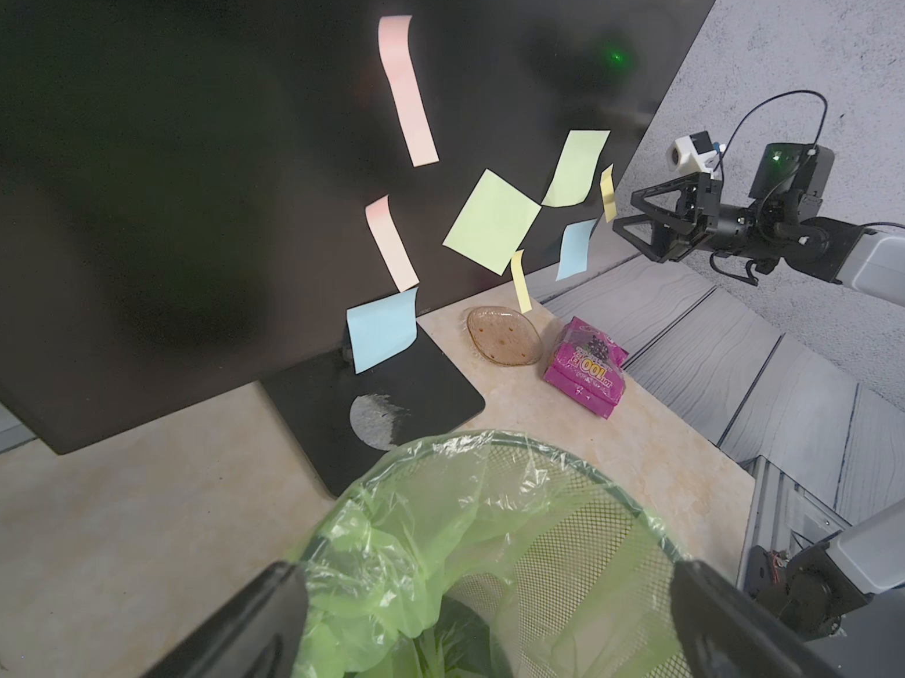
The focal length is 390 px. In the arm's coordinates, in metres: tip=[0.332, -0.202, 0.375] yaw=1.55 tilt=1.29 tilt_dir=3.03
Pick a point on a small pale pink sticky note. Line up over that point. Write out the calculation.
Small pale pink sticky note: pixel (394, 24)
Going straight down, the gripper lands: below the picture
Offset right in the picture ≈ -0.059 m
Offset up in the picture ≈ 0.219 m
Picture right, in the arm's axes = (cos(yaw), sin(yaw)) = (cos(1.55), sin(1.55)) = (0.021, 1.000)
Picture up, in the arm's axes = (-sin(yaw), cos(yaw)) = (-1.000, 0.021)
Move = offset right × picture right + offset up × picture up = -0.059 × (0.021, 1.000) + 0.219 × (-1.000, 0.021) = (-0.220, -0.054) m
Target = tip + move = (0.332, -0.202) + (-0.220, -0.054) = (0.112, -0.256) m
Distance to move = √((-0.220)² + (-0.054)²) = 0.227 m
Lined up before the move (within 0.02 m)? 0.227 ≥ 0.02, so no
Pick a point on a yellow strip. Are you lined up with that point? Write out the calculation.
Yellow strip: pixel (518, 270)
Going straight down, the gripper lands: below the picture
Offset right in the picture ≈ 0.108 m
Offset up in the picture ≈ 0.357 m
Picture right, in the arm's axes = (cos(yaw), sin(yaw)) = (cos(1.55), sin(1.55)) = (0.021, 1.000)
Picture up, in the arm's axes = (-sin(yaw), cos(yaw)) = (-1.000, 0.021)
Move = offset right × picture right + offset up × picture up = 0.108 × (0.021, 1.000) + 0.357 × (-1.000, 0.021) = (-0.355, 0.115) m
Target = tip + move = (0.332, -0.202) + (-0.355, 0.115) = (-0.023, -0.087) m
Distance to move = √((-0.355)² + 0.115²) = 0.373 m
Lined up (within 0.02 m)? 0.373 ≥ 0.02, so no
